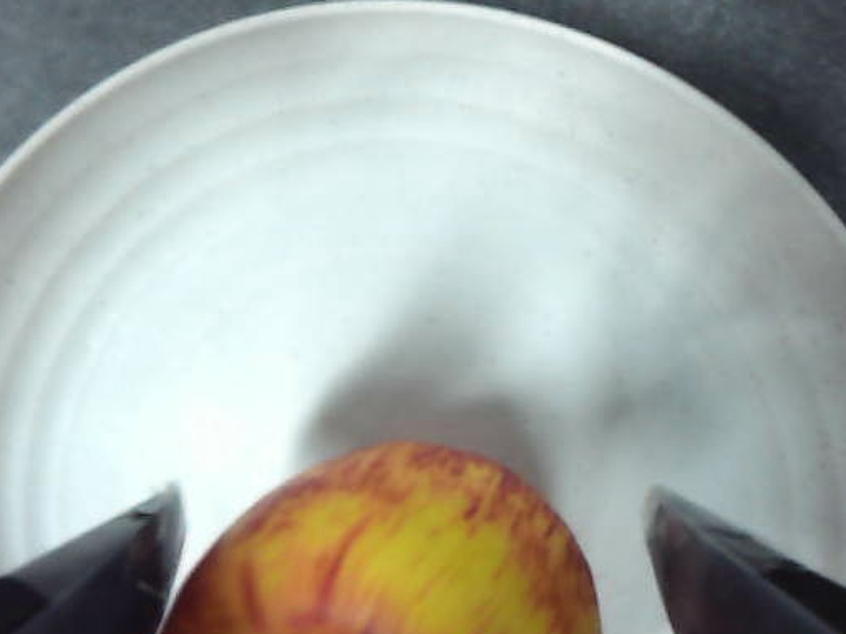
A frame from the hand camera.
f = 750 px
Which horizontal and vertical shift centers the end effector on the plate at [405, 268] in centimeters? Translate 0.2 centimeters left and 3.4 centimeters up.
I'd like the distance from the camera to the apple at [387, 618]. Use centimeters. 9.2 centimeters or so.
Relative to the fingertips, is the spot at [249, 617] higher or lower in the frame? The spot at [249, 617] is lower in the frame.
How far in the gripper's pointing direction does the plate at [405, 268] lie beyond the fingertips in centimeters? 4.0 centimeters more.
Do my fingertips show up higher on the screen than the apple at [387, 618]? Yes.
